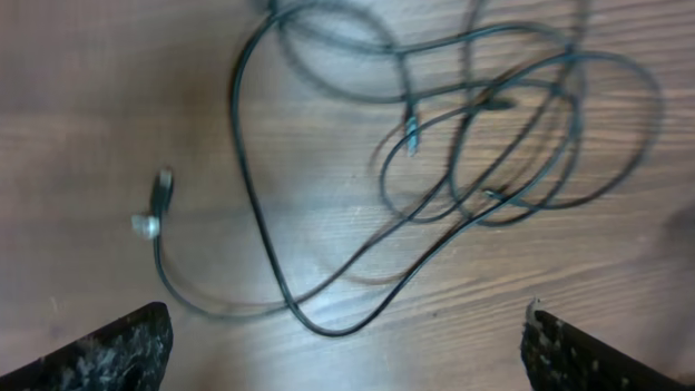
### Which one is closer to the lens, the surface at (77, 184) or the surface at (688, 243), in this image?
the surface at (77, 184)

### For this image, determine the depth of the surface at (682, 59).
~0.281 m

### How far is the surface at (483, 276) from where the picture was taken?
~0.332 m

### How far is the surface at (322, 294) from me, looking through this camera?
~0.311 m

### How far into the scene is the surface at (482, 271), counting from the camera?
~0.329 m

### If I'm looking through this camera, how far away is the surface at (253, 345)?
~0.320 m

